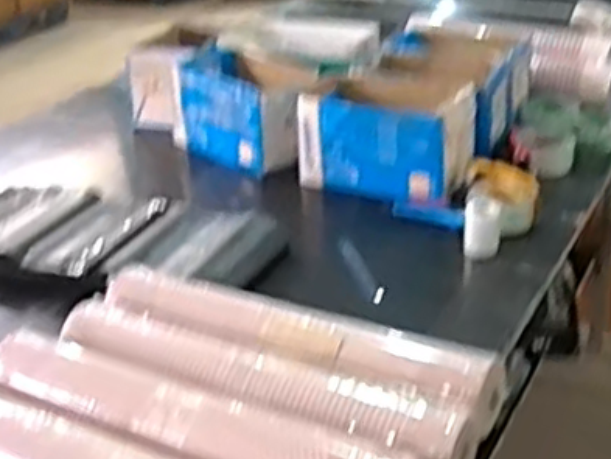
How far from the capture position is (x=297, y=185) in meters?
1.744

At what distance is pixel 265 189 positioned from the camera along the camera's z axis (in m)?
1.756

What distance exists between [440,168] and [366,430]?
28.01 inches

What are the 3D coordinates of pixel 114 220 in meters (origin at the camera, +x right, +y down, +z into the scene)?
(-0.303, -0.015, 1.500)

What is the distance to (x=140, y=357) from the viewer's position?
107.6 cm

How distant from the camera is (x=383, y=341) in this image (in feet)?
3.416

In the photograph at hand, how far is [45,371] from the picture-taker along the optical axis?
40.65 inches

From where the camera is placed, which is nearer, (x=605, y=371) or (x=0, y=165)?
(x=0, y=165)

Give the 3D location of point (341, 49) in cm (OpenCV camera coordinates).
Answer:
(7.5, -37.5, 190.6)

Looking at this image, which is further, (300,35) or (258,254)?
(300,35)

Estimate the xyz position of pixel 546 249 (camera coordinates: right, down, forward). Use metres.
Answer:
(0.369, 0.031, 1.377)

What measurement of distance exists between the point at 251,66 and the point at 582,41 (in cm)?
77.4

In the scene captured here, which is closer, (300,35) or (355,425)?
(355,425)

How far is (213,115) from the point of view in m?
1.809

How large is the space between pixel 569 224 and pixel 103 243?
0.716 m

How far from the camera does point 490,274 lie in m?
1.343

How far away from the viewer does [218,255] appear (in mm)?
1333

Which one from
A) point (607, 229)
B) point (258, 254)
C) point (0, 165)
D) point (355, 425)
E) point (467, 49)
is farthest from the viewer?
point (607, 229)

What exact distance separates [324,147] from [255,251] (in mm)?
361

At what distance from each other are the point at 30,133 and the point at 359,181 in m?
0.879

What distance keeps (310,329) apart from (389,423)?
17.8 centimetres

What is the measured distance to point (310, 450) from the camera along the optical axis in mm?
881

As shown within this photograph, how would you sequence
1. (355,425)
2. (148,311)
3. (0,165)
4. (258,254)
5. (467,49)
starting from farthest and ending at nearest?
(0,165) > (467,49) > (258,254) > (148,311) > (355,425)
